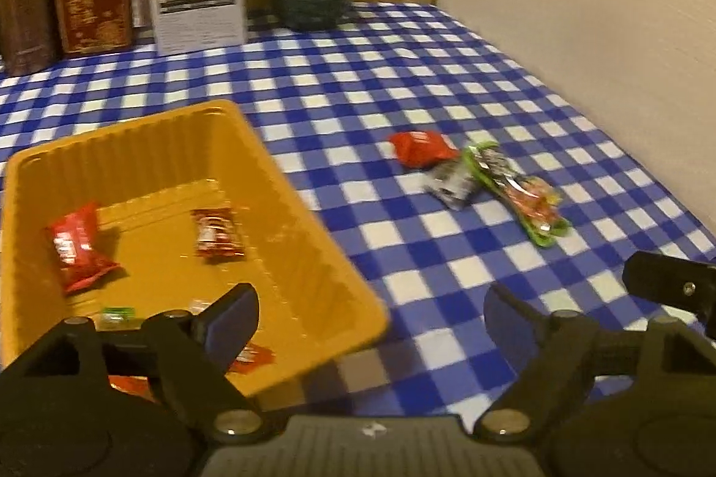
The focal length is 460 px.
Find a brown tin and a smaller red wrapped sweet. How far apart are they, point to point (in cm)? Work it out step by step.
Brown tin: pixel (23, 4), depth ≈ 47.5 cm
Smaller red wrapped sweet: pixel (216, 232), depth ≈ 33.4 cm
Offset in the image plane ≈ 47.6 cm
Depth offset = 47.5 − 33.4 = 14.1 cm
Straight-line distance = √(offset in the image plane² + depth offset²) = √(47.6² + 14.1²) = 49.6 cm
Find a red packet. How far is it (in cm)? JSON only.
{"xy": [421, 149], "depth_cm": 43.8}
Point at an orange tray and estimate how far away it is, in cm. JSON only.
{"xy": [286, 184], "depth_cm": 31.6}
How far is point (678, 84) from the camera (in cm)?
42.9
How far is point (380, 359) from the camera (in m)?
0.28
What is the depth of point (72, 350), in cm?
7.7
